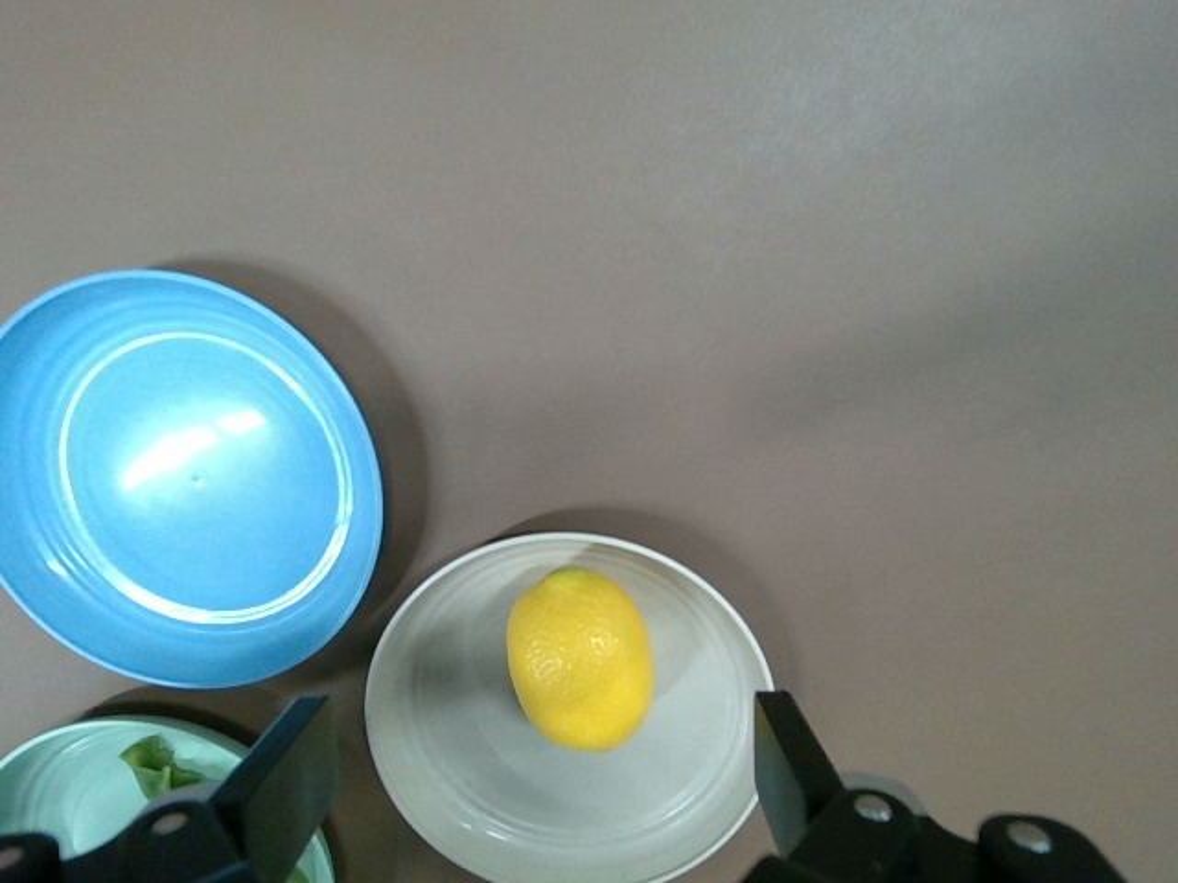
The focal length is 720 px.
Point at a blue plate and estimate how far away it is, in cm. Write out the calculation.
Position in the image: (186, 479)
Endpoints: (193, 276), (193, 687)
Apparent size = 687 - 276 = 411 px
Real size ≈ 19.9 cm
Depth = focal length · real size / apparent size = 720 · 19.9 / 411 = 34.9 cm
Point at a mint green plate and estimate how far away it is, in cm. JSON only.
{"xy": [56, 782], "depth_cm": 37.3}
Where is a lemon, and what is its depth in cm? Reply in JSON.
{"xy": [580, 657], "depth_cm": 30.5}
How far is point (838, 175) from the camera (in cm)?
30.3
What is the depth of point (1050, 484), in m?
0.329
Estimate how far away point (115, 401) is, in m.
0.336
